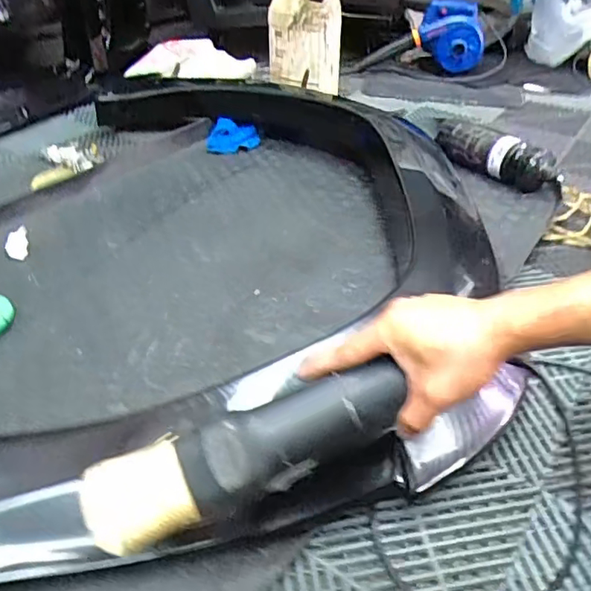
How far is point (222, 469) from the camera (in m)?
0.39
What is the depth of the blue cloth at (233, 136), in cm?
127.6
